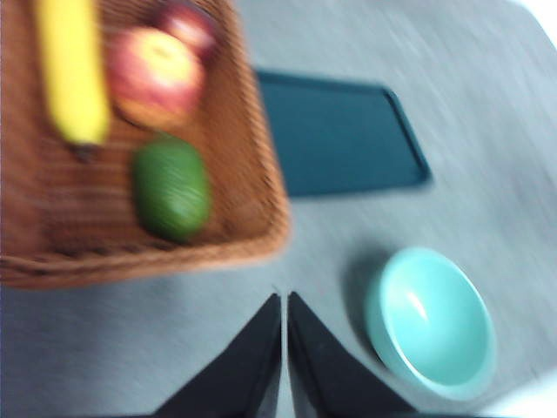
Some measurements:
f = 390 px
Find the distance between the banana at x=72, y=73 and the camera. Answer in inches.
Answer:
11.3 in
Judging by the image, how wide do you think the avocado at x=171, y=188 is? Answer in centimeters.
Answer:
5.4 cm
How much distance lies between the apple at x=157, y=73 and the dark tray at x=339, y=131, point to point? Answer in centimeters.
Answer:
24.0 cm
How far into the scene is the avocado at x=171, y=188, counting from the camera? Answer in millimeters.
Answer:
273 mm
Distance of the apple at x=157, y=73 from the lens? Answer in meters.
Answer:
0.296 m
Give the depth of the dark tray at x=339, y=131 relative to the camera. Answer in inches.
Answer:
18.7 in
